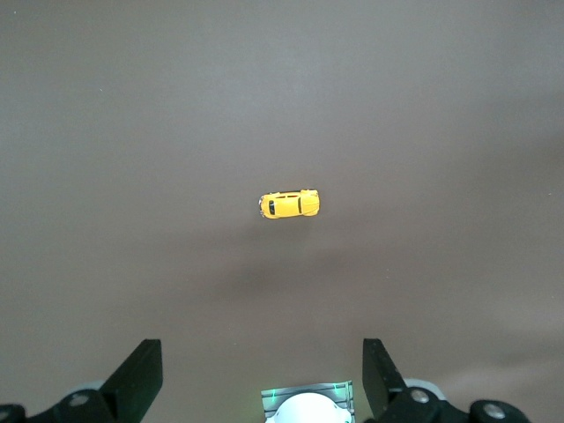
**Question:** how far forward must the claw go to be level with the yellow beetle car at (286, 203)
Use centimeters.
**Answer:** approximately 44.3 cm

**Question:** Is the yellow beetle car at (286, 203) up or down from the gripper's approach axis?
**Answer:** up

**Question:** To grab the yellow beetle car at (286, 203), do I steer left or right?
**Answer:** right

